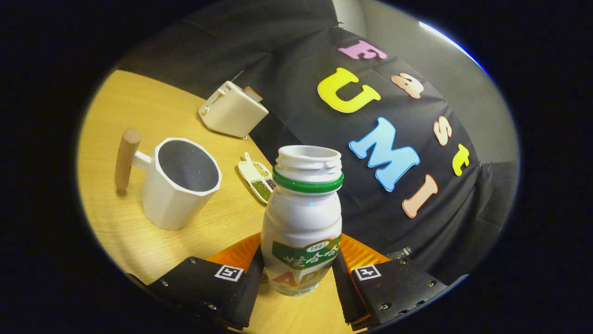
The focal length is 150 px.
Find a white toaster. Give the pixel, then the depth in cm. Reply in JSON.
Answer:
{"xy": [231, 110], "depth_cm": 41.1}

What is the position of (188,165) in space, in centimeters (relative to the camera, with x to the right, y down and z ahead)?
(-13.3, -1.1, 14.6)

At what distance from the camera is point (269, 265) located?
0.098 metres

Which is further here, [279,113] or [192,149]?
[279,113]

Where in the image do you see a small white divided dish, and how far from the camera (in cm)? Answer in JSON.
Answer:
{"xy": [257, 179], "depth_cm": 41.0}

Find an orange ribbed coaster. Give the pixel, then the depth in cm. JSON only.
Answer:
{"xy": [231, 255], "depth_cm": 8.8}

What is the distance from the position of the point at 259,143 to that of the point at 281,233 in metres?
0.771

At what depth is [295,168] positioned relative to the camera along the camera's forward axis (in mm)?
79

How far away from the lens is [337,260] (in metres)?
0.092

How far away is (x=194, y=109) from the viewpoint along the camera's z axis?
47.1cm

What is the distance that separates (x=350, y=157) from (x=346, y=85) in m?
0.494

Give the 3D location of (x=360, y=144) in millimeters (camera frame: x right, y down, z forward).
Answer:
(305, -167, 709)

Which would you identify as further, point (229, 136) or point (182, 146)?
point (229, 136)

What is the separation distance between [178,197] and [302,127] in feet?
2.403

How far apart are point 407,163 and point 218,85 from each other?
128.0cm

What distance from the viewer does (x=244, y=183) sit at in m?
0.371

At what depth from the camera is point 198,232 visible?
162mm

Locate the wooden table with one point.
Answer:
[139,111]

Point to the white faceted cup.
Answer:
(181,185)

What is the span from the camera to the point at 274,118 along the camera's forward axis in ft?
2.545

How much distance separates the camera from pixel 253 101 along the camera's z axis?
0.452 meters

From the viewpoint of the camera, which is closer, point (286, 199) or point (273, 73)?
point (286, 199)

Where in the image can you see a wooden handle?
[126,158]
